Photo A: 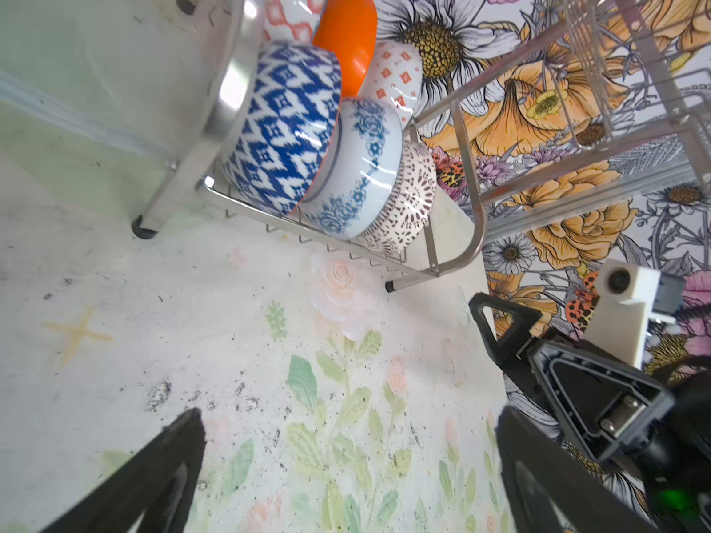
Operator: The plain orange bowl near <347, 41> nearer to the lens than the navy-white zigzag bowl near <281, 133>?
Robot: No
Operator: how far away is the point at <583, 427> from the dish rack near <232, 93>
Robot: About 11.3 inches.
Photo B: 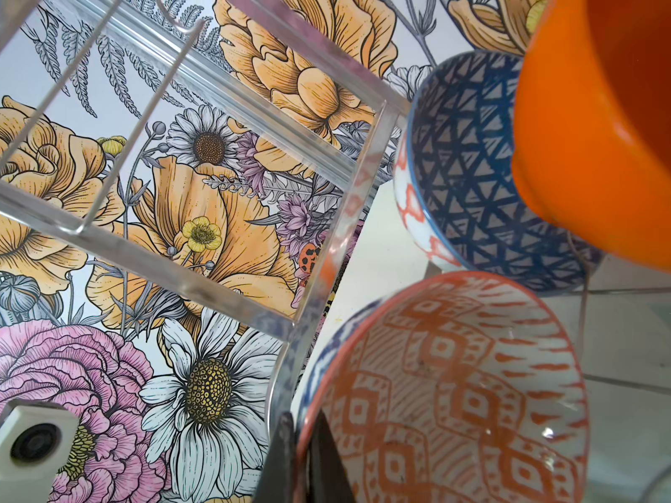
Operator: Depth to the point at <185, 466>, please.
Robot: About 17.1 inches from the camera.
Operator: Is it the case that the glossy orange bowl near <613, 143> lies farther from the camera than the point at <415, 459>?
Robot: No
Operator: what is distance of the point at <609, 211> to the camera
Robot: Approximately 3.3 inches.
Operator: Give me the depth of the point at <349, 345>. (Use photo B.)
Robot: Looks like 3.0 inches.
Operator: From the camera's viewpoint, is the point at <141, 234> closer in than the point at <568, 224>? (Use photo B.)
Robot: No
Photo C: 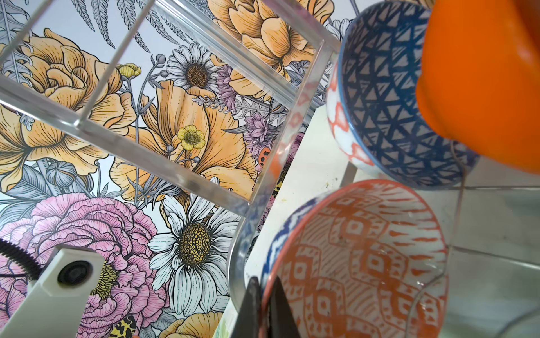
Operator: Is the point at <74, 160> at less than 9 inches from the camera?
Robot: No
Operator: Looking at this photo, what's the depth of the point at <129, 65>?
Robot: Roughly 16.7 inches from the viewpoint.
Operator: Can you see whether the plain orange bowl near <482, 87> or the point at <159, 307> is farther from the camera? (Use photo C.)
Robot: My answer is the point at <159, 307>.
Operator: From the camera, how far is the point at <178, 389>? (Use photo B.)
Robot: The depth is 17.2 inches.
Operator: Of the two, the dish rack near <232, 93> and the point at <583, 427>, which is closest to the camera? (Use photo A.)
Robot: I'd say the dish rack near <232, 93>.
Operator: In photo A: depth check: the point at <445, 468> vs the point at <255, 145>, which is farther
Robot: It would be the point at <445, 468>.
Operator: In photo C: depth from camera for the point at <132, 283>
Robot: Around 17.8 inches.
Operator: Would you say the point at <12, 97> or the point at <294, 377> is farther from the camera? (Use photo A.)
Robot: The point at <294, 377>, I'd say.
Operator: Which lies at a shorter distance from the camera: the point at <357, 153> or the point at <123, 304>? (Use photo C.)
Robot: Closer: the point at <357, 153>
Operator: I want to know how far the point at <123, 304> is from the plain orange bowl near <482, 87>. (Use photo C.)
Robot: 25.3 inches
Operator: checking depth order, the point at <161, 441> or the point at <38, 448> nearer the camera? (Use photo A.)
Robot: Going with the point at <161, 441>.
